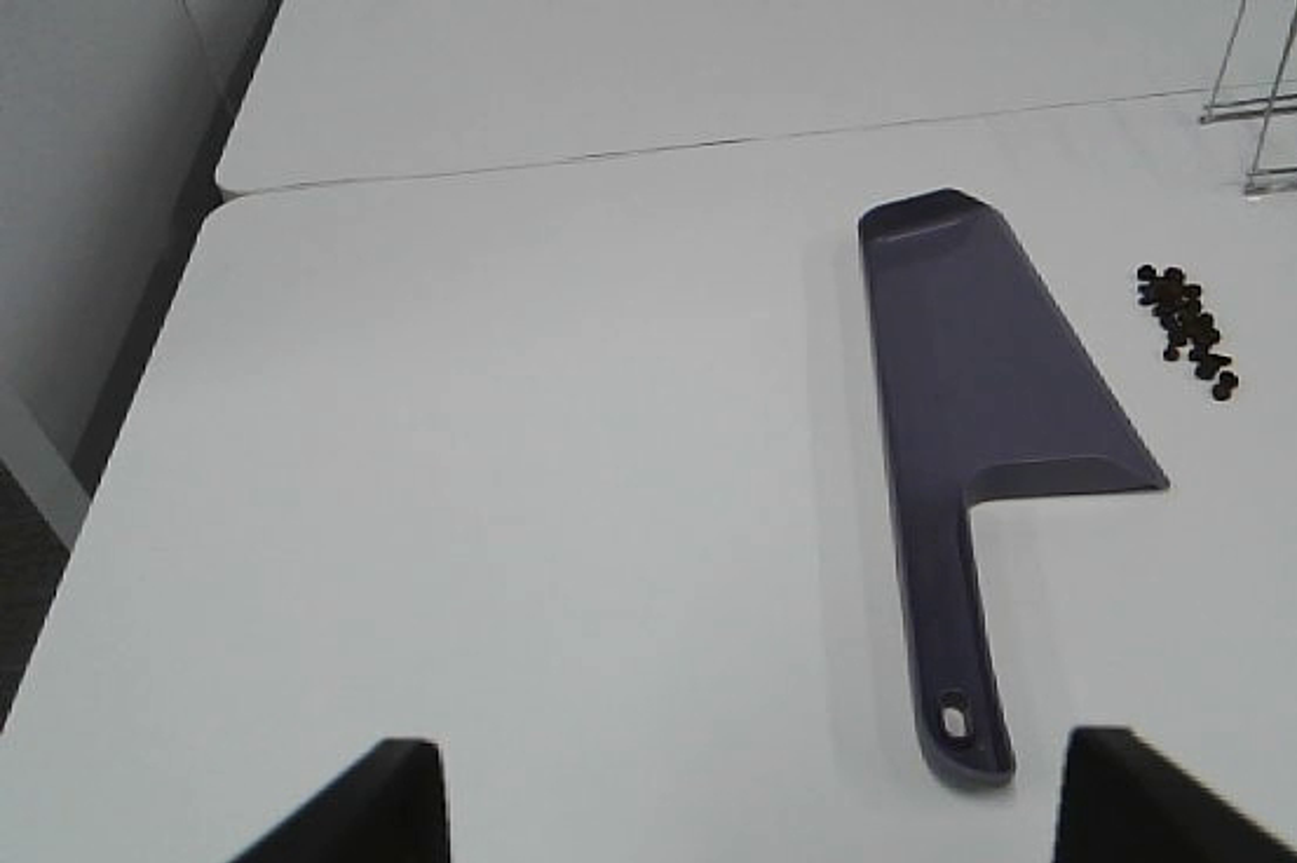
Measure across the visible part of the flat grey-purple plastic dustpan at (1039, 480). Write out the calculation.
Real size ≈ 10.8 cm
Edges: (892, 498), (1159, 467)
Size in the image = √((1159 - 892)² + (498 - 467)²) = 269 px
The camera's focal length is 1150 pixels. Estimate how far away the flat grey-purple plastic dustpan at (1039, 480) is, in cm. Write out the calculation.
Depth = focal length × real size / size in the image = 1150 × 10.8 / 269 = 46.2 cm
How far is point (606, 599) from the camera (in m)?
0.44
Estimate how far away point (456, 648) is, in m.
0.43
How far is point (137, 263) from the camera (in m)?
0.66
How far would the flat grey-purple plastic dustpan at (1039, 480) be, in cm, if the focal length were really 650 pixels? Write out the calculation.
Depth = focal length × real size / size in the image = 650 × 10.8 / 269 = 26.1 cm
